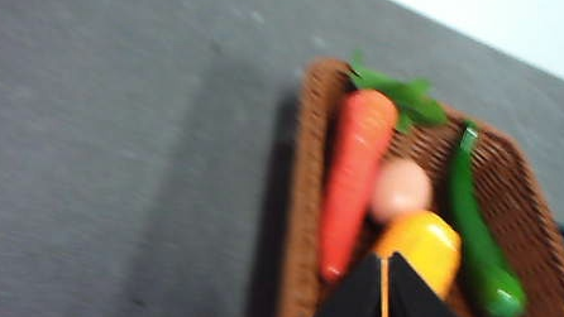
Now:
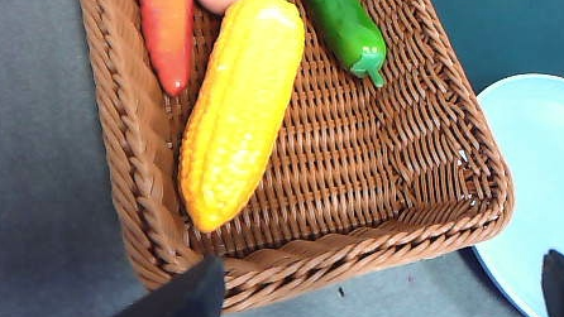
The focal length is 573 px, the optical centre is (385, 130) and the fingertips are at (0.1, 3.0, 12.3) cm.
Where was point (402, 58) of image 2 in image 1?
[542, 316]
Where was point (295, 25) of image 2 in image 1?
[453, 248]
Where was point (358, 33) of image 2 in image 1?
[500, 277]
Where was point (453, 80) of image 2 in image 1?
out of view
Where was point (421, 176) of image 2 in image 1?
out of view
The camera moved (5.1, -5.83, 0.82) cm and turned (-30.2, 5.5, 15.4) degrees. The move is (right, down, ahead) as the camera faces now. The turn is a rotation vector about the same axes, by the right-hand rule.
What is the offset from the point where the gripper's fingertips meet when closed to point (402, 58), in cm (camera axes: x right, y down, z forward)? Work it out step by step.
In image 1: (542, 316)
Lens distortion: small
With the camera's turn undone = (542, 316) rotated by (30.2, -5.5, -15.4) degrees = (484, -31)
Parallax in y = -31 - 58 = -89 px
Pixels from centre = -31 - 130 = -161 px
Depth = (focal length * move down - pixels from centre * move ahead) / parallax = (573 * (-5.83) - (-161) * 0.82) / (-89) = (-3340.59 - (-132.02)) / (-89) = -3208.57 / (-89) = 36.1 cm
Right of the camera = (x - centre x) * depth / focal length = (402 - 385) * 36.1 / 573 = 1.1 cm
Down from the camera = (y - centre y) * depth / focal length = (58 - 130) * 36.1 / 573 = -4.5 cm
Offset = (right, down, depth) - fingertips = (1.1, -4.5, 36.1) - (0.1, 3.0, 12.3) = (1.0, -7.5, 23.8) cm
Between the fingers? no
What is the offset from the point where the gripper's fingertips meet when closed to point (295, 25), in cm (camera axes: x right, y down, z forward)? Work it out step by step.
In image 1: (453, 248)
Lens distortion: small
With the camera's turn undone = (453, 248) rotated by (30.2, -5.5, -15.4) degrees = (386, -75)
Parallax in y = -75 - 25 = -100 px
Pixels from centre = -75 - 130 = -205 px
Depth = (focal length * move down - pixels from centre * move ahead) / parallax = (573 * (-5.83) - (-205) * 0.82) / (-100) = (-3340.59 - (-168.1)) / (-100) = -3172.49 / (-100) = 31.7 cm
Right of the camera = (x - centre x) * depth / focal length = (295 - 385) * 31.7 / 573 = -5.0 cm
Down from the camera = (y - centre y) * depth / focal length = (25 - 130) * 31.7 / 573 = -5.8 cm
Offset = (right, down, depth) - fingertips = (-5.0, -5.8, 31.7) - (0.1, 3.0, 12.3) = (-5.1, -8.8, 19.4) cm
Between the fingers? no
